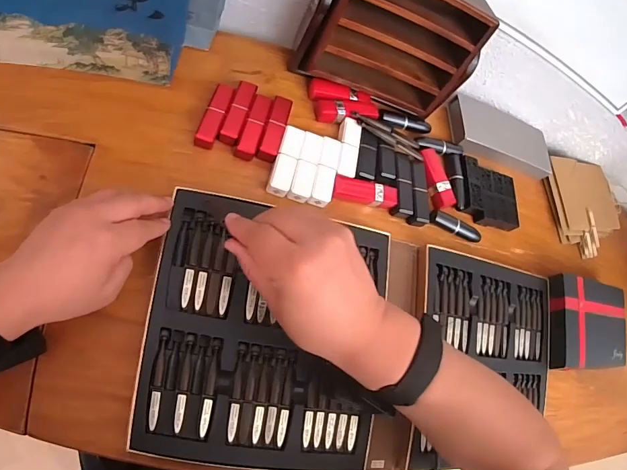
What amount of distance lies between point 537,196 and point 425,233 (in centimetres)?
25.3

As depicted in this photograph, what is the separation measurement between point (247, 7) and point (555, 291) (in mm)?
549

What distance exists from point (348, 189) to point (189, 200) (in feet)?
0.54

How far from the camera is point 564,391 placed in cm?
51.1

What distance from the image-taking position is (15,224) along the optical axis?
0.33 meters

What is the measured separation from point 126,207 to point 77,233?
0.05 metres

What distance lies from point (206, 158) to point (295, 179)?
0.308ft

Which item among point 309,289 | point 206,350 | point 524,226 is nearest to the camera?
point 309,289

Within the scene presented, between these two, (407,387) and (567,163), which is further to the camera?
(567,163)

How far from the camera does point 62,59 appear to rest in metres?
0.37

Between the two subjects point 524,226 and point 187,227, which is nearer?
point 187,227

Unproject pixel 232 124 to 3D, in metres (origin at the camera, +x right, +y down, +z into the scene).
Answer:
(-0.080, -0.114, 0.408)

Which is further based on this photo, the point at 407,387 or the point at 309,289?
the point at 407,387

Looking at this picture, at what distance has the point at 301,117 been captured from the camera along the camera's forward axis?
471 millimetres

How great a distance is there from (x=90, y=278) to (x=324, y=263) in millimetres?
163

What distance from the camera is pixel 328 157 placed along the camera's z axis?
0.43 metres

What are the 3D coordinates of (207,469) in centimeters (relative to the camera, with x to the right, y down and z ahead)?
(-8.8, 20.8, 31.6)

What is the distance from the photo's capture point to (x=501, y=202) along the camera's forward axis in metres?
0.52

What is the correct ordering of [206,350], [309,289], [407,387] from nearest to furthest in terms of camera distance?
[309,289], [407,387], [206,350]

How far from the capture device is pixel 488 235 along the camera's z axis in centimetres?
51.5

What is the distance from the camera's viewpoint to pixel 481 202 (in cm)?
50.1

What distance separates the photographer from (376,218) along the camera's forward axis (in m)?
0.46

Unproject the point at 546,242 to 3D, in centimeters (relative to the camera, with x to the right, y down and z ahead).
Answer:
(35.9, 0.6, 56.3)
